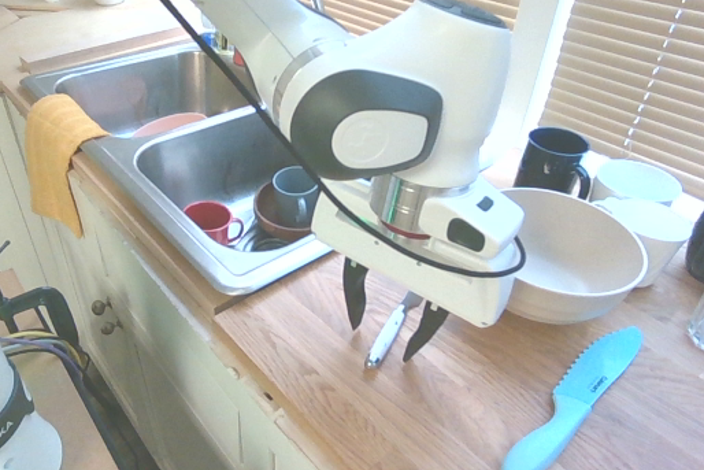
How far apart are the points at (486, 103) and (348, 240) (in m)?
0.195
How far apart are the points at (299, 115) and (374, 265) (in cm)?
21.0
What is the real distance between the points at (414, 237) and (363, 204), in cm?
5.9
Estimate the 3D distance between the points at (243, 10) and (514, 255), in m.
0.297
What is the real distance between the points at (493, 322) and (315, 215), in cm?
19.3
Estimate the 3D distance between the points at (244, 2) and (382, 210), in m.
0.203
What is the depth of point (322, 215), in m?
0.545
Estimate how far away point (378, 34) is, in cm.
37.9
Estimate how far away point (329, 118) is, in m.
0.360
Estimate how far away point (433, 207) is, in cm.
43.1
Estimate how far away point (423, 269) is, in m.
0.486
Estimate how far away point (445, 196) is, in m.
0.431
